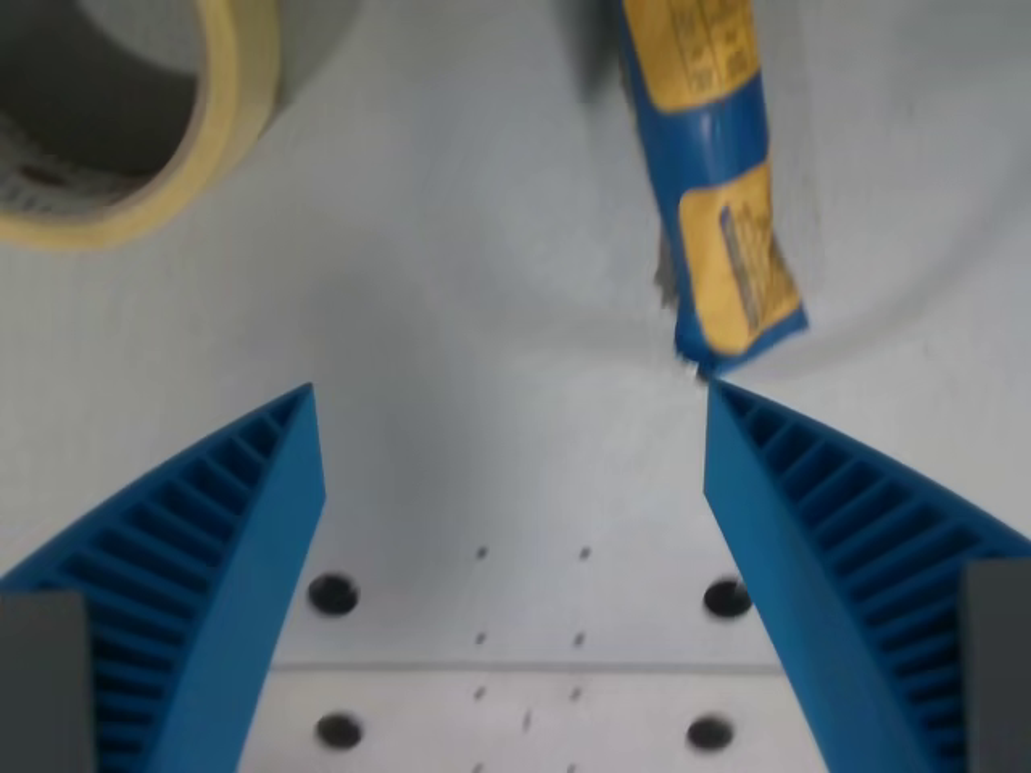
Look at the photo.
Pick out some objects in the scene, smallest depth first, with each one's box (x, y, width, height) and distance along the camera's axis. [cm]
- blue and yellow wrapper: [619, 0, 188, 375]; 24.4 cm
- beige masking tape roll: [0, 0, 280, 250]; 25.2 cm

